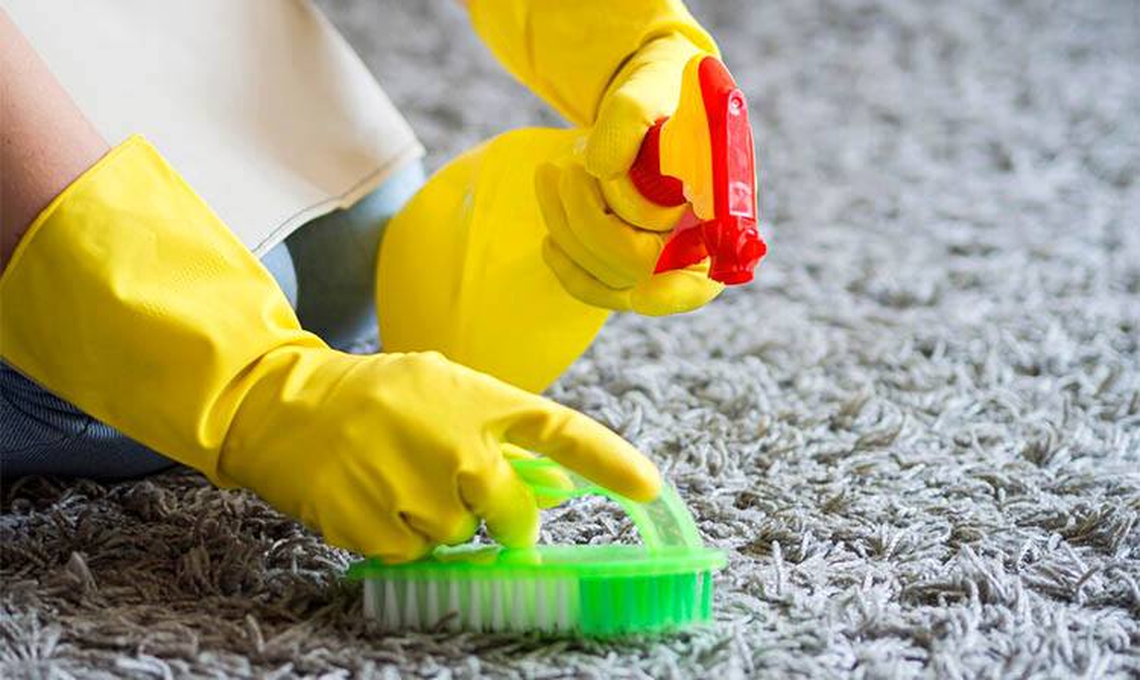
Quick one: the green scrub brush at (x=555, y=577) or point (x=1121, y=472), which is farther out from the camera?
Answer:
point (x=1121, y=472)
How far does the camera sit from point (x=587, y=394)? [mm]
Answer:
1209 mm
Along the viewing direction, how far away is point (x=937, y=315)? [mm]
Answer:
1348 mm
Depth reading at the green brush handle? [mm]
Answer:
949 mm
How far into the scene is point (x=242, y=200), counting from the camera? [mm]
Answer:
1102 mm
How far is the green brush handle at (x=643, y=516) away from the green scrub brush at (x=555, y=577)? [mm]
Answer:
47 mm
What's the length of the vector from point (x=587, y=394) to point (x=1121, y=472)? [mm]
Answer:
272 mm
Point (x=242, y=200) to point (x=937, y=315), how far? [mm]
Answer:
443 mm
